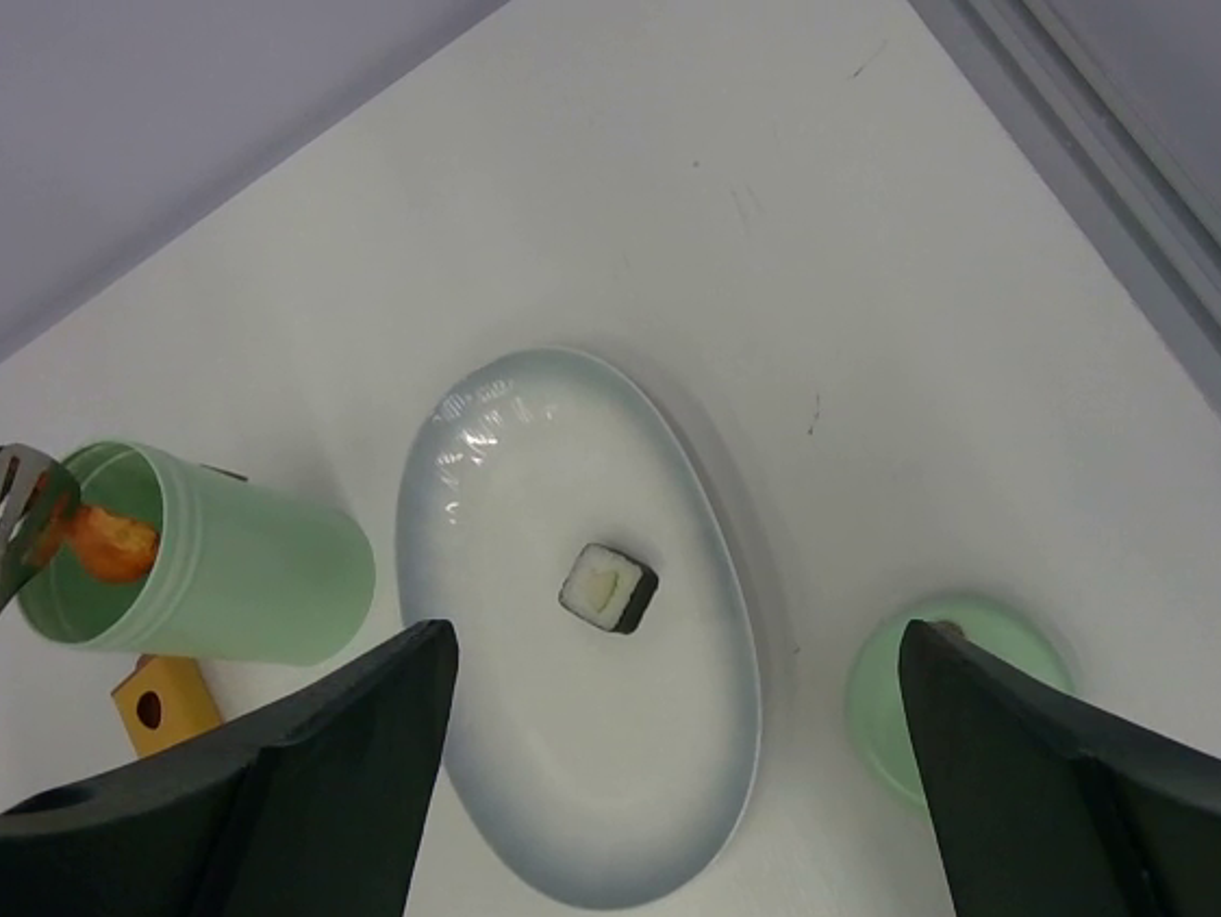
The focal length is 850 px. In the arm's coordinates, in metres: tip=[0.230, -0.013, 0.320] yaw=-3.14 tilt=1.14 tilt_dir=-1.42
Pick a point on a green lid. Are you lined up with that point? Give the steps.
Green lid: pixel (885, 707)
Where the gripper would land, going straight down: (868, 708)
Offset right in the image ≈ 0.009 m
Offset up in the image ≈ 0.001 m
Image right, in the arm's axes = (cos(yaw), sin(yaw)) = (cos(-3.14), sin(-3.14)) = (-1.000, -0.002)
Image up, in the arm's axes = (-sin(yaw), cos(yaw)) = (0.002, -1.000)
Move = offset right × image right + offset up × image up = 0.009 × (-1.000, -0.002) + 0.001 × (0.002, -1.000) = (-0.009, -0.001) m
Target = tip + move = (0.230, -0.013) + (-0.009, -0.001) = (0.221, -0.014) m
Length of the move = √((-0.009)² + (-0.001)²) = 0.009 m
Lined up (within 0.02 m)? 0.009 < 0.02, so yes
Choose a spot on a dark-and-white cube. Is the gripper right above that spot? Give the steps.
Dark-and-white cube: pixel (607, 587)
Where the gripper would land, going straight down: (868, 708)
Offset right in the image ≈ -0.133 m
Offset up in the image ≈ 0.066 m
Image right, in the arm's axes = (cos(yaw), sin(yaw)) = (cos(-3.14), sin(-3.14)) = (-1.000, -0.002)
Image up, in the arm's axes = (-sin(yaw), cos(yaw)) = (0.002, -1.000)
Move = offset right × image right + offset up × image up = -0.133 × (-1.000, -0.002) + 0.066 × (0.002, -1.000) = (0.133, -0.066) m
Target = tip + move = (0.230, -0.013) + (0.133, -0.066) = (0.363, -0.079) m
Length of the move = √(0.133² + (-0.066)²) = 0.148 m
Lined up (within 0.02 m)? 0.148 ≥ 0.02, so no
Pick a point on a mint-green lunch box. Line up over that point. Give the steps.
Mint-green lunch box: pixel (253, 587)
Where the gripper would land, going straight down: (868, 708)
Offset right in the image ≈ -0.311 m
Offset up in the image ≈ 0.065 m
Image right, in the arm's axes = (cos(yaw), sin(yaw)) = (cos(-3.14), sin(-3.14)) = (-1.000, -0.002)
Image up, in the arm's axes = (-sin(yaw), cos(yaw)) = (0.002, -1.000)
Move = offset right × image right + offset up × image up = -0.311 × (-1.000, -0.002) + 0.065 × (0.002, -1.000) = (0.311, -0.064) m
Target = tip + move = (0.230, -0.013) + (0.311, -0.064) = (0.541, -0.077) m
Length of the move = √(0.311² + (-0.064)²) = 0.318 m
Lined up already (within 0.02 m)? 0.318 ≥ 0.02, so no
